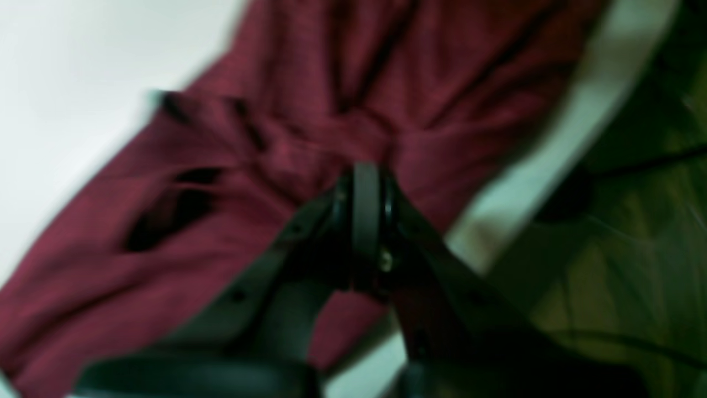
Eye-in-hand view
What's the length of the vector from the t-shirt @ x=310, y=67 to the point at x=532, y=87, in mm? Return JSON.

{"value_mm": 128}

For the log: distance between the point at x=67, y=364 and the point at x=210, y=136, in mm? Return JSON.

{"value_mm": 146}

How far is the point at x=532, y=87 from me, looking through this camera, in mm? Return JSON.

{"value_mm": 172}

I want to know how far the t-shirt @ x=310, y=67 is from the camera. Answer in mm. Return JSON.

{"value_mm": 169}

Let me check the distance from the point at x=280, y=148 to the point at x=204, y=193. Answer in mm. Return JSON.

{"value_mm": 51}

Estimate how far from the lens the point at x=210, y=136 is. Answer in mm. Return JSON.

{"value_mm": 173}

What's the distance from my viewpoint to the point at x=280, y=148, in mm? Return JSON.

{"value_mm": 165}

